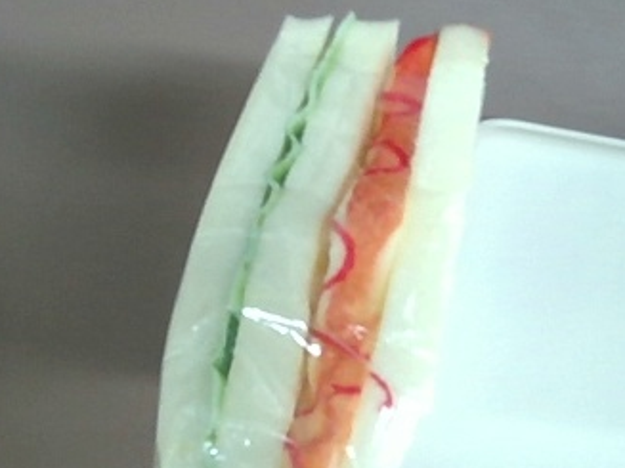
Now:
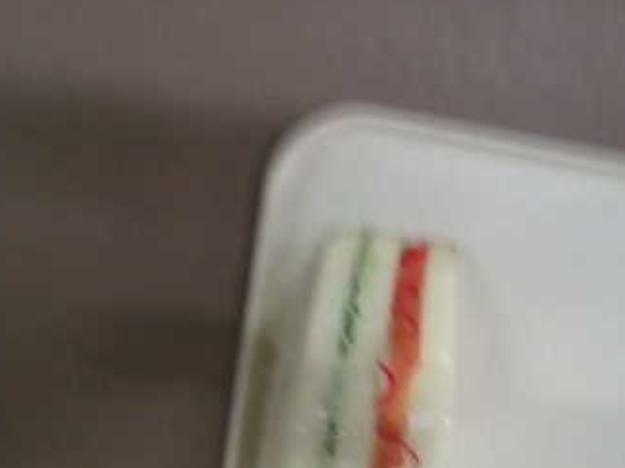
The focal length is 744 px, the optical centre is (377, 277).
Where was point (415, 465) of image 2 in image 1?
moved
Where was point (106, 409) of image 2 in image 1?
hidden
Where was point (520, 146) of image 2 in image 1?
[619, 138]
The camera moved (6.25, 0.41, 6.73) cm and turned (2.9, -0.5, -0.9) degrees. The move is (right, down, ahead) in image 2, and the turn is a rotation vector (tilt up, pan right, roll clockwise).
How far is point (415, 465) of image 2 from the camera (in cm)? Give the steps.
Match in image 1: it moved, so can't triangulate
Depth by eye ~ 23.3 cm
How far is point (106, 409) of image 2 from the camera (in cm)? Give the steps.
Match in image 1: hidden, so can't triangulate
Depth by eye ~ 30.1 cm
